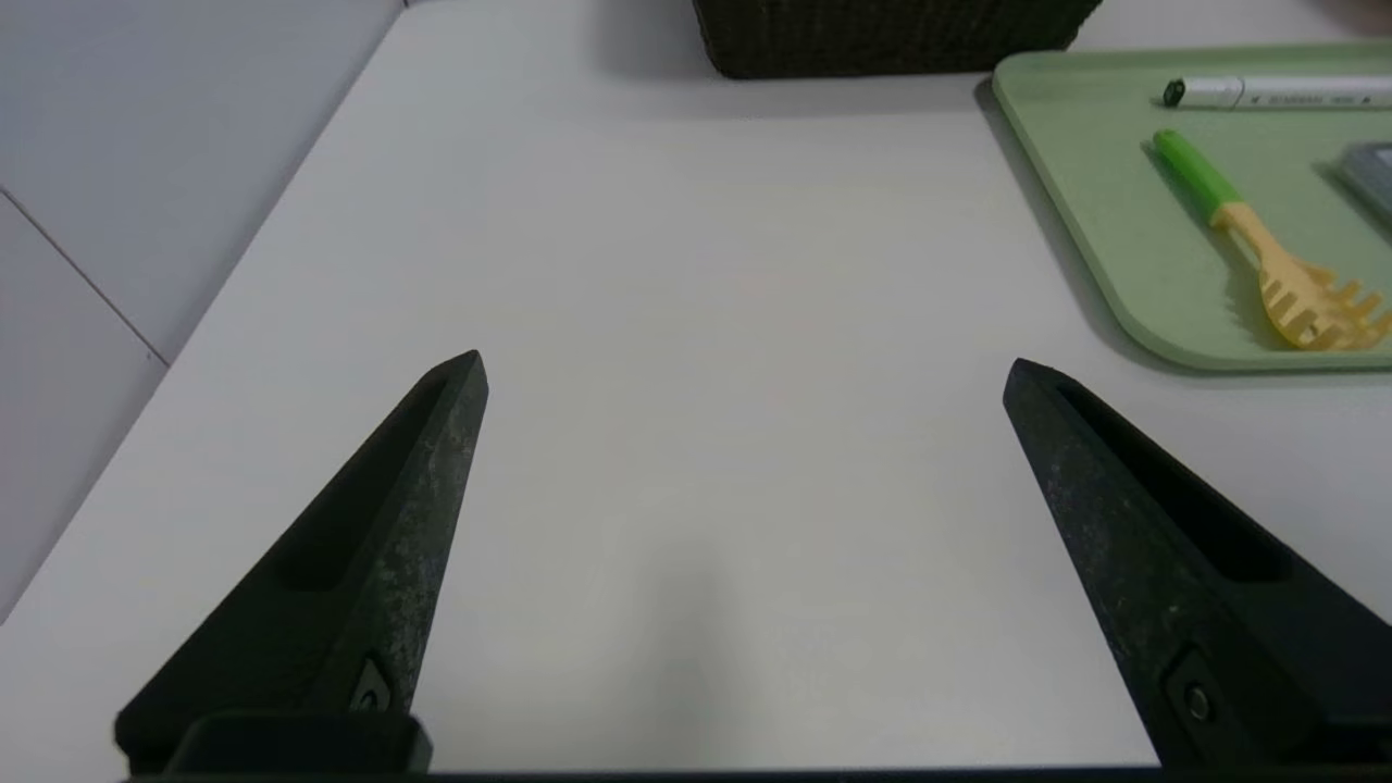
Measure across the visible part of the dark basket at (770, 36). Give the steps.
Physical size: about 23.1 cm
Opposite edges: (705, 39), (1071, 39)
Size in pixels = 1071 - 705 = 366 px
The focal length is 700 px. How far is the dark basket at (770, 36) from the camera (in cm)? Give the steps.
Depth = focal length * physical size / size in pixels = 700 * 23.1 / 366 = 44.2 cm
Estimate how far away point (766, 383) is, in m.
0.30
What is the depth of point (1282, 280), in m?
0.30
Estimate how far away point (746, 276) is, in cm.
33.9
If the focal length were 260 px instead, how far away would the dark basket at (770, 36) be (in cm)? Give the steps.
Depth = focal length * physical size / size in pixels = 260 * 23.1 / 366 = 16.4 cm
